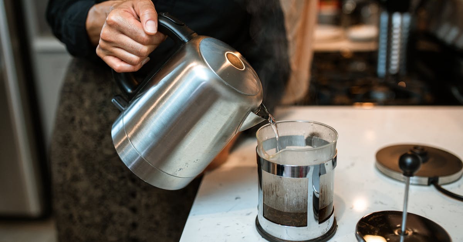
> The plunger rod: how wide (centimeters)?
0.5
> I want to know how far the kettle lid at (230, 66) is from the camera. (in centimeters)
81.3
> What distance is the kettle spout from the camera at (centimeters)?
85.4
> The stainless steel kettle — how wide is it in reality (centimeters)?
20.3
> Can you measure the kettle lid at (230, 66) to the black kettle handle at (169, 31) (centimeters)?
10.3
